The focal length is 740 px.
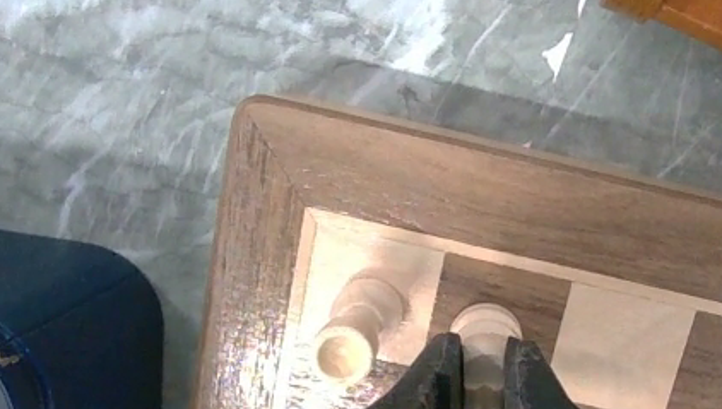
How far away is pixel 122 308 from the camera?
203mm

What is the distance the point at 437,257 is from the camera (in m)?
0.175

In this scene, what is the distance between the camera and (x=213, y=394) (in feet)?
0.632

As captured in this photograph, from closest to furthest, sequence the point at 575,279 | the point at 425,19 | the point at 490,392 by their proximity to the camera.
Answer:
the point at 490,392 → the point at 575,279 → the point at 425,19

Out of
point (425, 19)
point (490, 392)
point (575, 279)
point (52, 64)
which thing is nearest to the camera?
point (490, 392)

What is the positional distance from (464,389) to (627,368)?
0.158 feet

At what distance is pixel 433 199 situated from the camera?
17.3 cm

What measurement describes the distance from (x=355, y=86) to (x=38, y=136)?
0.280 ft

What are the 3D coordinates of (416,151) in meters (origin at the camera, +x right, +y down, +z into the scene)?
(0.013, -0.012, 0.171)

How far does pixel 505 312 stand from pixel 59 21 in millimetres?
135

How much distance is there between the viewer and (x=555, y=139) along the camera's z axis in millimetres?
188

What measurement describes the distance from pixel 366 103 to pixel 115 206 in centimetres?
7.4

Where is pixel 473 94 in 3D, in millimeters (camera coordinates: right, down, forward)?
(29, -28, 191)

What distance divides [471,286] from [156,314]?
9.2cm

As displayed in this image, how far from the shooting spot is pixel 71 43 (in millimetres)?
211

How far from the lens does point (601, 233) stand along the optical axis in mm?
166

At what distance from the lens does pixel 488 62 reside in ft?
0.619

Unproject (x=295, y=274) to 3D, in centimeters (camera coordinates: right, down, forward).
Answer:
(-1.5, 1.7, 18.3)

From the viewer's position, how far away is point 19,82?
0.707 feet

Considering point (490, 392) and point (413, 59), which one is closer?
point (490, 392)

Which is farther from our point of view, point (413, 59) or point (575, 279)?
point (413, 59)

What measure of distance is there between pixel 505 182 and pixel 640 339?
50 millimetres

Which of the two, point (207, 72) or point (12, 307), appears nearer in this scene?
point (12, 307)
